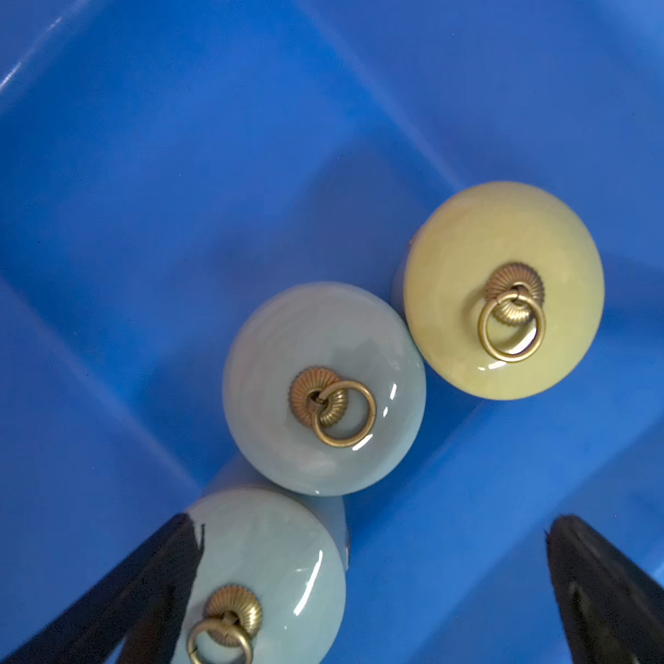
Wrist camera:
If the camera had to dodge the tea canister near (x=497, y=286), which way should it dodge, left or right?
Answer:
Left
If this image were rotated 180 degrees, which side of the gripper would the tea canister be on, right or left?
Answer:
Left
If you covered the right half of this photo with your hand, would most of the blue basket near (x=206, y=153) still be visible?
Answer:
Yes
